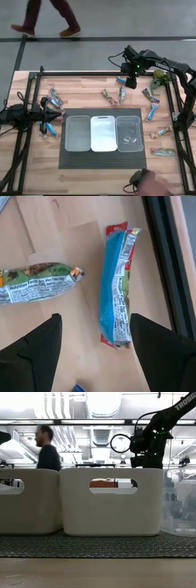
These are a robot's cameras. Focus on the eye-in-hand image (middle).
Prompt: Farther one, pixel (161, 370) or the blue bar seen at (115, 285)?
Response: the blue bar seen at (115, 285)

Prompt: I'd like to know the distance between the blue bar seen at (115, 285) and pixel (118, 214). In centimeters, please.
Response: 7.9 cm

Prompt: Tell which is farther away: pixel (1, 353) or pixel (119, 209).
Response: pixel (119, 209)

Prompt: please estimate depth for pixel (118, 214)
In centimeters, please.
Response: 19.4 cm

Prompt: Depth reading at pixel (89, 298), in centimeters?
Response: 20.2 cm

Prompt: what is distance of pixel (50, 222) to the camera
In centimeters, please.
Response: 18.6 cm

